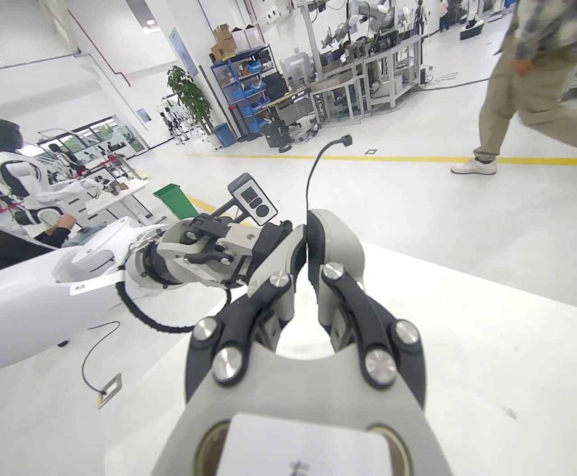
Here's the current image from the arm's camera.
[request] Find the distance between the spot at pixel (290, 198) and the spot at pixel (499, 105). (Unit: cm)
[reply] 174.6
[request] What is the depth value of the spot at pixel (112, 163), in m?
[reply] 4.934
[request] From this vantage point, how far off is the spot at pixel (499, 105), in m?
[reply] 1.258
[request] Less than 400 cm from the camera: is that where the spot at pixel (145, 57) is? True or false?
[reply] False
